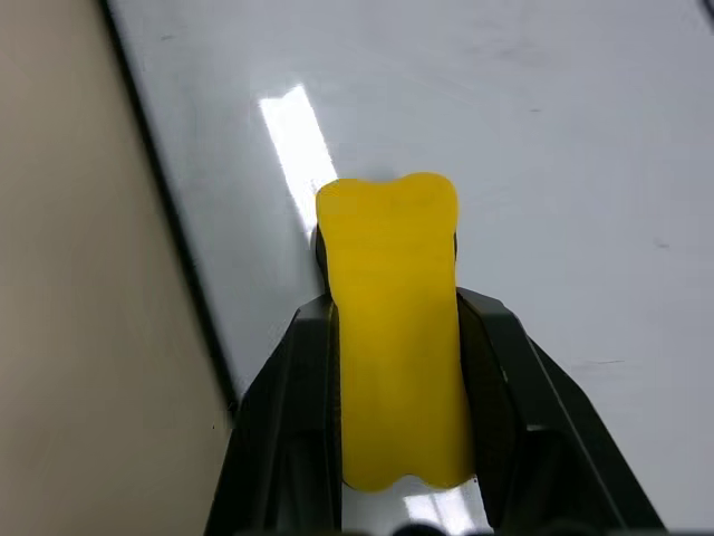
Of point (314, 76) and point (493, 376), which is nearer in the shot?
point (493, 376)

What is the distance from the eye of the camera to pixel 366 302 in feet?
0.286

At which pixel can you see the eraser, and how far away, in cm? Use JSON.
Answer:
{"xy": [393, 325], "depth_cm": 8.6}

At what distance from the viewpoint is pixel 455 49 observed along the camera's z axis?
127 mm

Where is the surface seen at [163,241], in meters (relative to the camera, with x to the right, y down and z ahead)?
(-0.041, -0.006, 0.097)

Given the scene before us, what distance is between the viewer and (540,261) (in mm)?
123

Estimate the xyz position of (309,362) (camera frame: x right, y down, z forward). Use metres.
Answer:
(-0.007, 0.015, 0.071)

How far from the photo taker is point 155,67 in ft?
0.347

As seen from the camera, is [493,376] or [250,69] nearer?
[493,376]

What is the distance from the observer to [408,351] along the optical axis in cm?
8.5

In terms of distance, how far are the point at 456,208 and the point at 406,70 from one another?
0.048m

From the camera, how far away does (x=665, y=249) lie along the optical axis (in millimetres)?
134

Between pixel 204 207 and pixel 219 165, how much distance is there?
0.011m

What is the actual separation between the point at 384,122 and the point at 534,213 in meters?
0.050

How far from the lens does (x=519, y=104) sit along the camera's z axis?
0.131 metres

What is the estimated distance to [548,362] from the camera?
0.071m

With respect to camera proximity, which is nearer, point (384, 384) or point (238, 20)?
point (384, 384)

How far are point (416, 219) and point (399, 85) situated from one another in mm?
49
